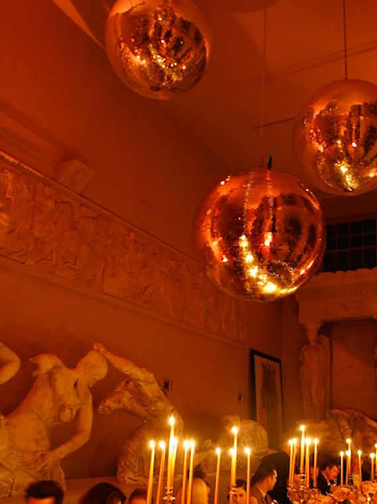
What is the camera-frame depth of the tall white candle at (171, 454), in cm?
231.4
